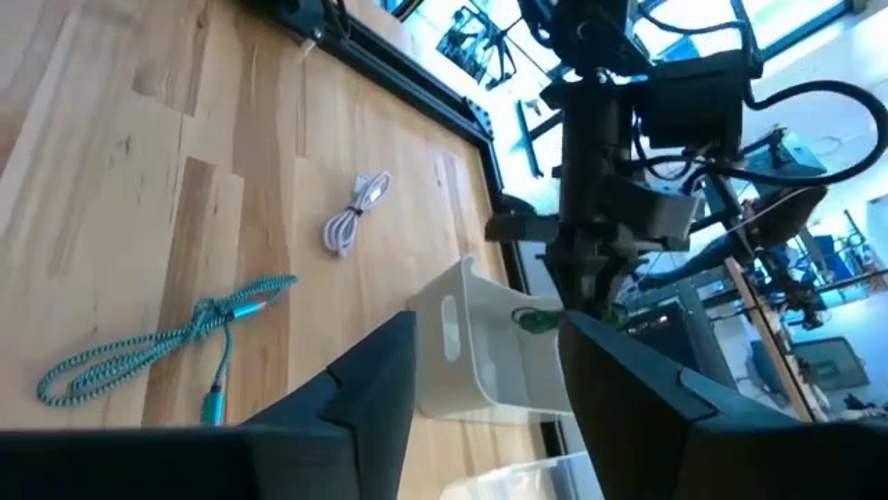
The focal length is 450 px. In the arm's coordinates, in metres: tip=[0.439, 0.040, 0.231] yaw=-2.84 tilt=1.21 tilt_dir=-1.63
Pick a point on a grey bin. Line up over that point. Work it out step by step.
Grey bin: at (465, 346)
Going straight down, the gripper lands at: (169, 491)
Error right in the image: about 0.161 m
Error up in the image: about 0.121 m
Image right, in the arm's axes = (cos(yaw), sin(yaw)) = (cos(-2.84), sin(-2.84)) = (-0.955, -0.297)
Image up, in the arm's axes = (-sin(yaw), cos(yaw)) = (0.297, -0.955)
Move = error right * image right + error up * image up = 0.161 * (-0.955, -0.297) + 0.121 * (0.297, -0.955) = (-0.118, -0.163) m
Goal = tip + move = (0.439, 0.040) + (-0.118, -0.163) = (0.321, -0.123) m
Distance to move = sqrt((-0.118)^2 + (-0.163)^2) = 0.201 m
Lined up before moving (within 0.02 m)? 0.201 >= 0.02, so no
